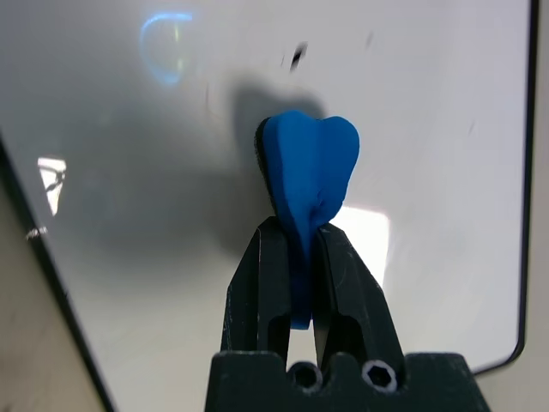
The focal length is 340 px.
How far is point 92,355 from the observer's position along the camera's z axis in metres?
0.126

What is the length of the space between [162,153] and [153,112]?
1.4 centimetres

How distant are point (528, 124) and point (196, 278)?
16.7 cm

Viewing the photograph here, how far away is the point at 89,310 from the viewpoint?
0.124 meters

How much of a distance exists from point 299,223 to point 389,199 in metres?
0.055

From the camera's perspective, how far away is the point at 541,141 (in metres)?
0.161

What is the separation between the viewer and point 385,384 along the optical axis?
0.208 ft

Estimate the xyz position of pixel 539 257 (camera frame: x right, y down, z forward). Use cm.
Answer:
(14.2, 2.7, 17.6)

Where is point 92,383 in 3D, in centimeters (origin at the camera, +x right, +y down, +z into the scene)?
(-6.8, 6.8, 12.7)

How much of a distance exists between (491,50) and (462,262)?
3.74 inches

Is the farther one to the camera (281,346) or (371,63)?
(371,63)

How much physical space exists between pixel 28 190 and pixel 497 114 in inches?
7.41

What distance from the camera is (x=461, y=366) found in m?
0.064

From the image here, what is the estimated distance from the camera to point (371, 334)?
2.94 inches

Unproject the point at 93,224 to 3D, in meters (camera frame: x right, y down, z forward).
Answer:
(-0.064, 0.007, 0.121)

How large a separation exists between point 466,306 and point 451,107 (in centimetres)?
9.9

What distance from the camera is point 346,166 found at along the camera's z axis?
116 millimetres

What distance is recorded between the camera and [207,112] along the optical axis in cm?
12.1

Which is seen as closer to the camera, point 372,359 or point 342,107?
point 372,359

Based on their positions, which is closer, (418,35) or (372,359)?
(372,359)

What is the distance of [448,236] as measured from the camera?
0.510 ft
